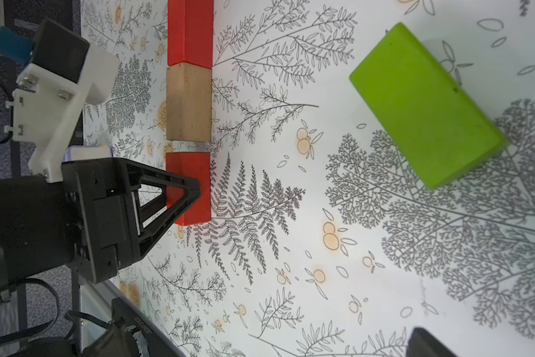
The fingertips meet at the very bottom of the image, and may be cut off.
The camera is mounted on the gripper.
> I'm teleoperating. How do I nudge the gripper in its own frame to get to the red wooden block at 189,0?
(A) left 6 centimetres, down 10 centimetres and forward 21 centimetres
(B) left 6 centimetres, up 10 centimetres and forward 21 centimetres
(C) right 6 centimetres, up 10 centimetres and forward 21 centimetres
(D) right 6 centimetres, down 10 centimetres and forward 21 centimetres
B
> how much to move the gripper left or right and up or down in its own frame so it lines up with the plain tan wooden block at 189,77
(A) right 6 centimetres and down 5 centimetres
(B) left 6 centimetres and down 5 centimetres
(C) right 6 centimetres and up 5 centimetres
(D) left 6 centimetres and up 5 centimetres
D
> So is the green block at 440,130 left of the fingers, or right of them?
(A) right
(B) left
A
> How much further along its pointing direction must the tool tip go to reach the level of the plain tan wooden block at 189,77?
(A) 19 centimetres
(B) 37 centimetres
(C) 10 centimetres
A
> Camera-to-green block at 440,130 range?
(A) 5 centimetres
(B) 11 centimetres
B
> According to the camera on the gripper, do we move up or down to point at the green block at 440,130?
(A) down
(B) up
B
